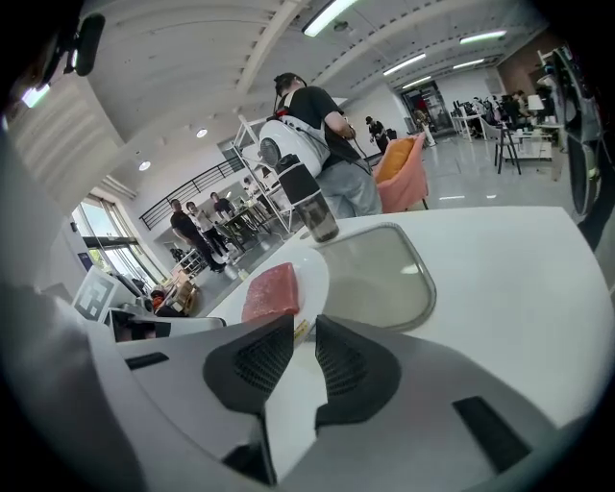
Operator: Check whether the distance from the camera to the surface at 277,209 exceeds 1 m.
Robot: yep
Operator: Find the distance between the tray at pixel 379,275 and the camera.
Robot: roughly 0.226 m
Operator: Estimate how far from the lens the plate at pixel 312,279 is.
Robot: roughly 0.135 m
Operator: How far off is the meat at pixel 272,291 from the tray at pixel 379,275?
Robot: roughly 0.178 m
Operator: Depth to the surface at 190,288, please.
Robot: roughly 2.566 m
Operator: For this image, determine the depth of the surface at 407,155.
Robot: roughly 0.988 m
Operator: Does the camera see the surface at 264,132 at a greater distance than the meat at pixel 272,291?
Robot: yep
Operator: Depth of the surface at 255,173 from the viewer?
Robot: roughly 2.056 m
